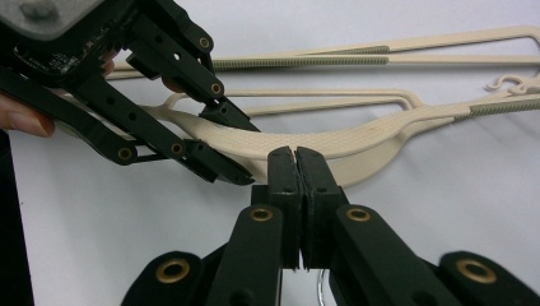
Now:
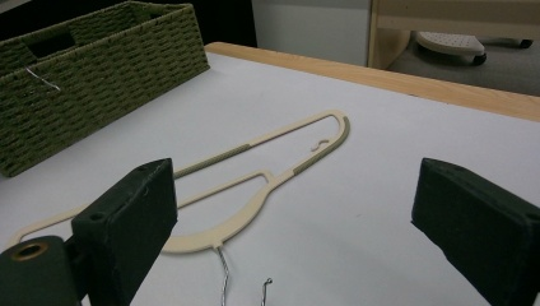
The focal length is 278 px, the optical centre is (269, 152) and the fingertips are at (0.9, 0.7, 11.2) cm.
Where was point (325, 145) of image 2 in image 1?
[512, 89]
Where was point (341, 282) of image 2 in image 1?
out of view
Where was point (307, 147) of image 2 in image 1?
[480, 81]
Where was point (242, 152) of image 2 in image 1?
[374, 56]
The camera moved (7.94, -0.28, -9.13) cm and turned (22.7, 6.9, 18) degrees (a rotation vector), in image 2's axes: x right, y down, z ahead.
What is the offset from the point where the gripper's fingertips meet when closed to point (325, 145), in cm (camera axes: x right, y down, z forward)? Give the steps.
In image 1: (512, 89)
Lens distortion: small
Corrected for the turn = (512, 89) rotated by (-22.7, -6.9, -18) degrees = (438, 142)
Shift in x = 438 − 325 = 113 px
Pixels from centre = 438 − 269 = 169 px
Depth = (focal length × move right − pixels from centre × move ahead) / shift = (278 × 7.94 − 169 × (-9.13)) / 113 = (2207.32 − (-1542.97)) / 113 = 3750.29 / 113 = 33.2 cm
Right of the camera = (x − centre x) × depth / focal length = (325 − 269) × 33.2 / 278 = 6.7 cm
Down from the camera = (y − centre y) × depth / focal length = (145 − 152) × 33.2 / 278 = -0.8 cm
From the fingertips = (right, down, depth) − fingertips = (6.7, -0.8, 33.2) − (0.9, 0.7, 11.2) = (5.8, -1.5, 22.0) cm
Would closing now pinch that exact spot? no
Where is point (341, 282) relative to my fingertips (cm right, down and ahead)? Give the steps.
In image 1: out of view, so can't triangulate
Depth ≈ 21.0 cm
Right of the camera = (x − centre x) × depth / focal length = (341 − 269) × 21.0 / 278 = 5.4 cm
Down from the camera = (y − centre y) × depth / focal length = (282 − 152) × 21.0 / 278 = 9.8 cm
From the fingertips = (right, down, depth) − fingertips = (5.4, 9.8, 21.0) − (0.9, 0.7, 11.2) = (4.5, 9.1, 9.8) cm
Would closing now pinch that exact spot? no
